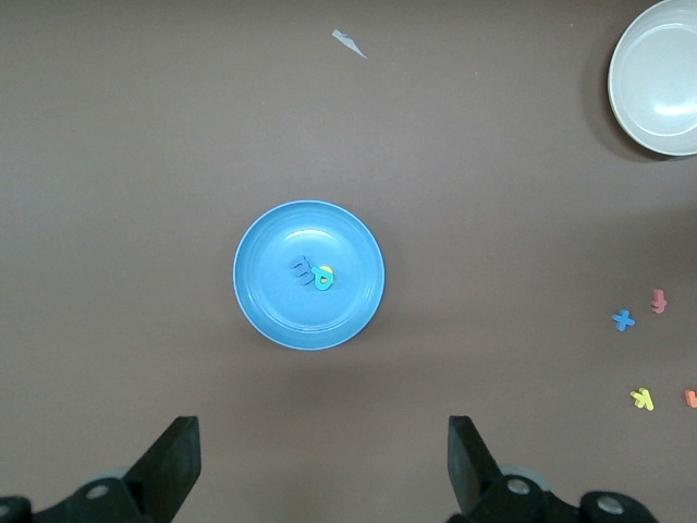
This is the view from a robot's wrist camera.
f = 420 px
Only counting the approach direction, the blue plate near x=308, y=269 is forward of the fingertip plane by 41 cm.
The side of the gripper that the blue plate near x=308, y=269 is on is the left.
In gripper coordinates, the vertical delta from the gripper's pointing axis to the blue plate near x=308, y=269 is 2 cm up.
